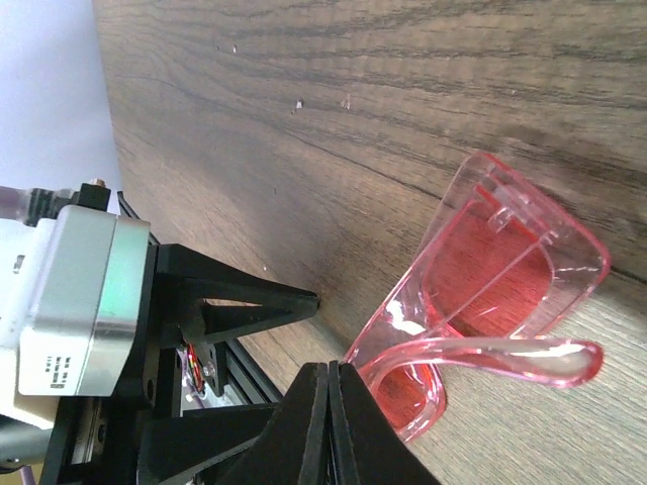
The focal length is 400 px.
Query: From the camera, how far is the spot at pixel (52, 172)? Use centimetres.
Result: Estimated at 56.1 cm.
